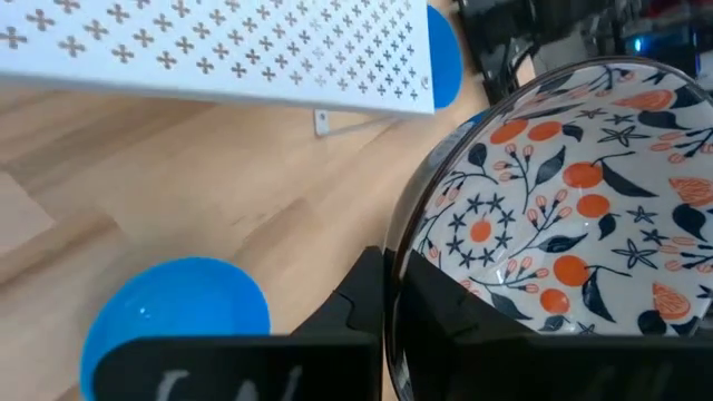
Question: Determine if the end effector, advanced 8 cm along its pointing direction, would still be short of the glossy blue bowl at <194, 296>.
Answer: yes

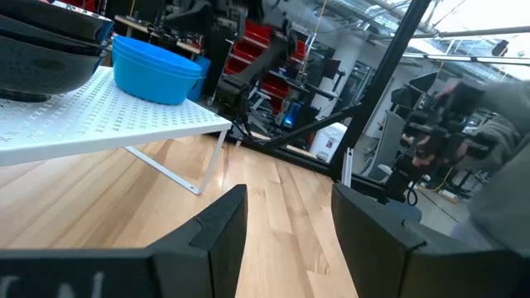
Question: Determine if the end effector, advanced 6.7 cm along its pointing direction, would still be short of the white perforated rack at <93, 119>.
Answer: yes

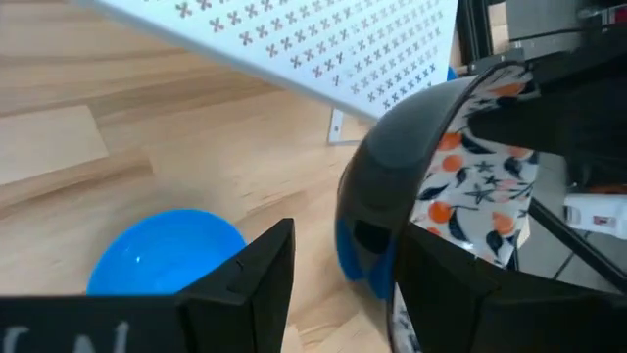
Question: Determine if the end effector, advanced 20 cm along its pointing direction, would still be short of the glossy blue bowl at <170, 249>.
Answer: no

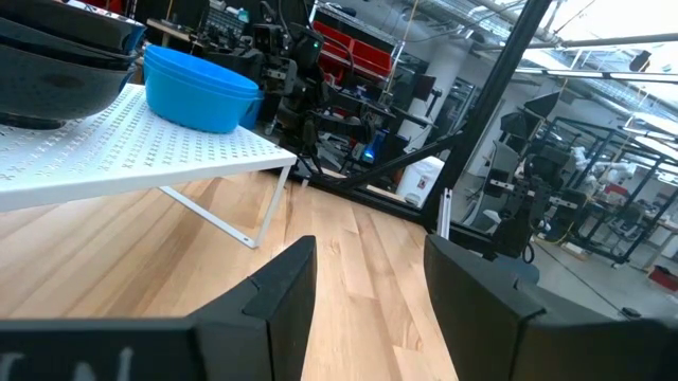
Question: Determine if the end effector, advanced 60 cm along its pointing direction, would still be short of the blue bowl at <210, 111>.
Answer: no

